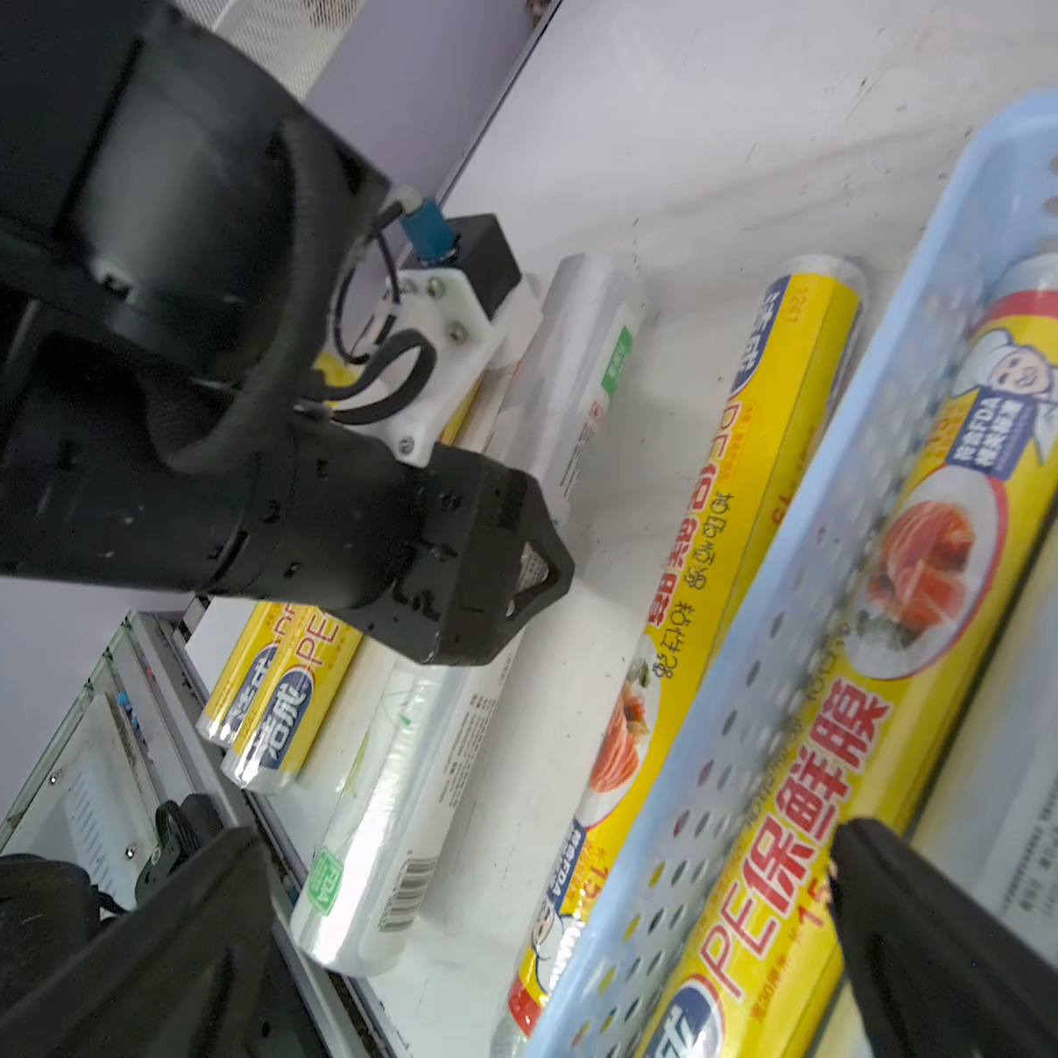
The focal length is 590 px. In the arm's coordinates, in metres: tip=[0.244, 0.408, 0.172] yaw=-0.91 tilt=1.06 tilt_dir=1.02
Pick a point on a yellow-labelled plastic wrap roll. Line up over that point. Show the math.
Yellow-labelled plastic wrap roll: at (757, 975)
Going straight down, the gripper lands at: (744, 859)
Offset right in the picture ≈ 0.001 m
Offset up in the picture ≈ -0.027 m
Picture right, in the arm's axes = (cos(yaw), sin(yaw)) = (cos(-0.91), sin(-0.91)) = (0.614, -0.790)
Picture up, in the arm's axes = (-sin(yaw), cos(yaw)) = (0.790, 0.614)
Move = offset right · picture right + offset up · picture up = 0.001 · (0.614, -0.790) + (-0.027) · (0.790, 0.614) = (-0.021, -0.017) m
New position = tip + move = (0.244, 0.408) + (-0.021, -0.017) = (0.223, 0.391) m
Length of the move = √((-0.021)² + (-0.017)²) = 0.027 m
Lined up before moving (within 0.02 m)? 0.027 ≥ 0.02, so no
